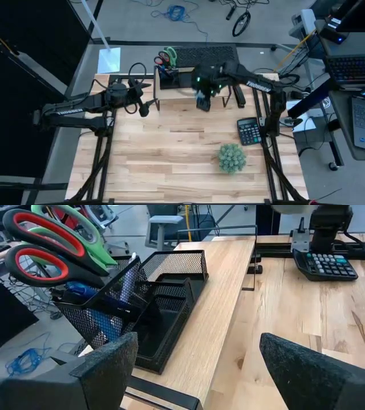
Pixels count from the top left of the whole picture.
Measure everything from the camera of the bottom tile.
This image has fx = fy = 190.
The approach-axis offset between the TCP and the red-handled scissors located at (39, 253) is 3 in.
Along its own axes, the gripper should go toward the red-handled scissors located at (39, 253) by 5 in to the left and 2 in up.
